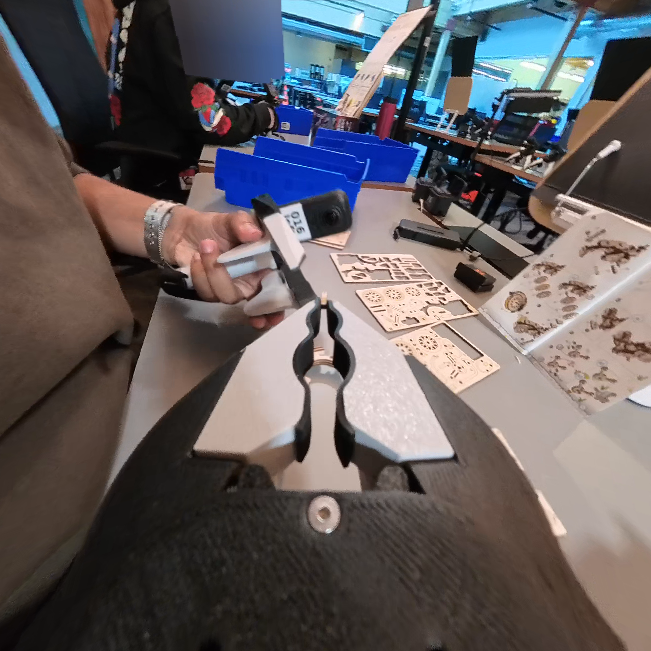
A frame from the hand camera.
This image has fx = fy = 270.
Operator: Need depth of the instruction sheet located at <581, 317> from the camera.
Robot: approximately 309mm
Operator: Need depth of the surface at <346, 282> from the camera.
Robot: approximately 418mm
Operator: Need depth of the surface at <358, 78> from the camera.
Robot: approximately 1189mm
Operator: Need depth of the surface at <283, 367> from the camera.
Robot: approximately 88mm
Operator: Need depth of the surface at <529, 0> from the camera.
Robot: approximately 4944mm
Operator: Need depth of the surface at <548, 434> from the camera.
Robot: approximately 264mm
